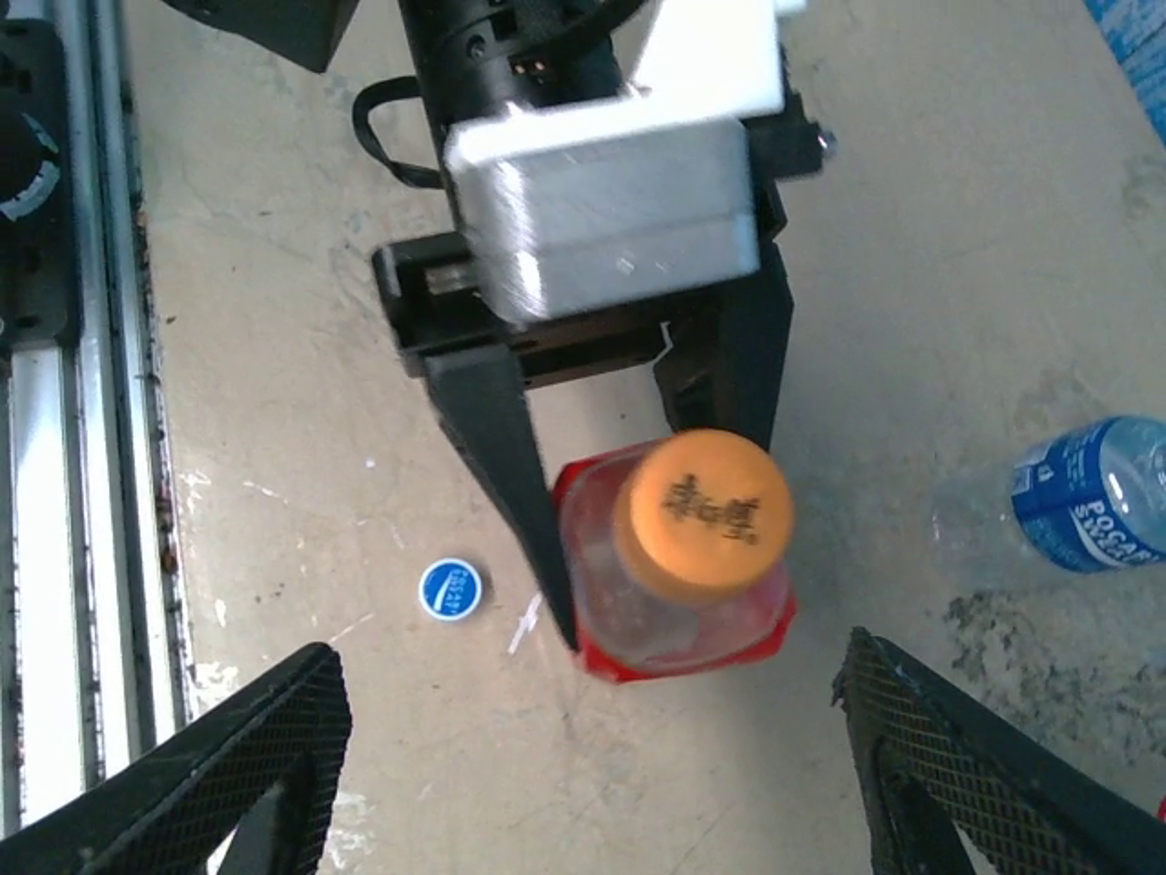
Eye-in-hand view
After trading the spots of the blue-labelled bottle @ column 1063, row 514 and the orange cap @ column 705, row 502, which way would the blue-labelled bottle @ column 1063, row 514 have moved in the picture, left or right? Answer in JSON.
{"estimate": "left"}

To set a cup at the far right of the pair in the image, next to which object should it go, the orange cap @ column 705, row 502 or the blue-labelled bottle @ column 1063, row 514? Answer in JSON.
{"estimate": "the blue-labelled bottle"}

